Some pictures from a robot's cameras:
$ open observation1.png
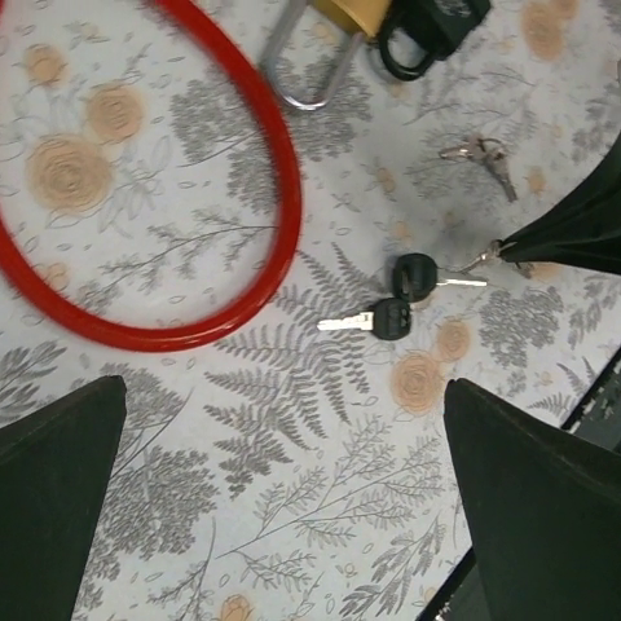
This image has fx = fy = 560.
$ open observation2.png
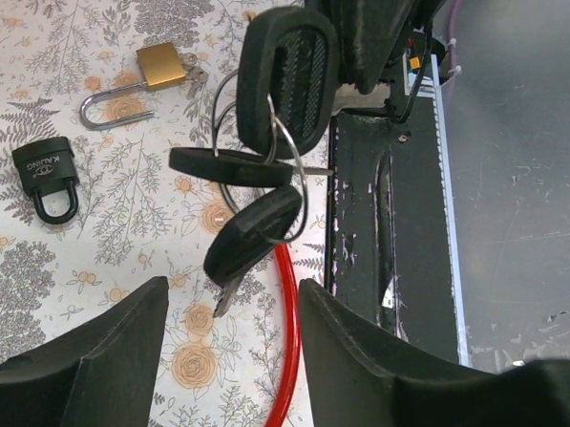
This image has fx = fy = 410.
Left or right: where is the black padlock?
left

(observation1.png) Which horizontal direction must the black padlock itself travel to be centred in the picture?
left

